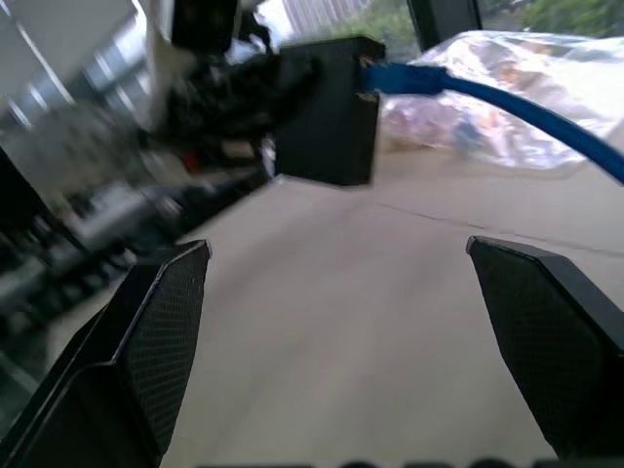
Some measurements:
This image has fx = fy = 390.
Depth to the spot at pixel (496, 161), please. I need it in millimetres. about 389 mm
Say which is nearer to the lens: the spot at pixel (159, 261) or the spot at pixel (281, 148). the spot at pixel (159, 261)
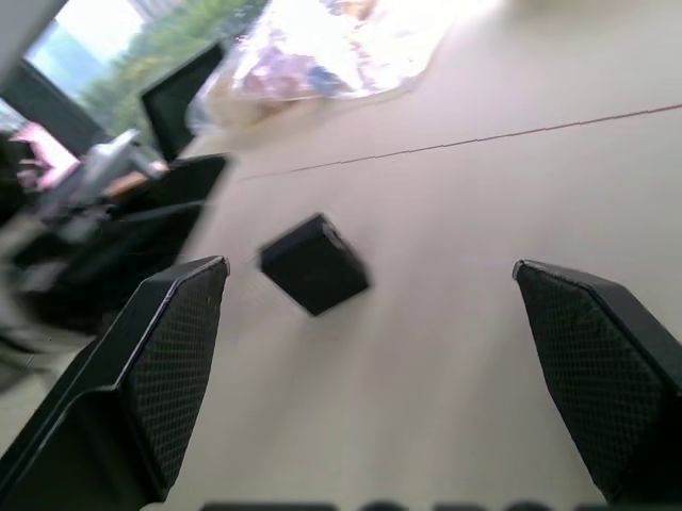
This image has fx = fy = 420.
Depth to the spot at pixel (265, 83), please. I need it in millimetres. about 485 mm
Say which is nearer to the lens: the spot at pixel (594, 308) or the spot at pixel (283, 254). the spot at pixel (594, 308)
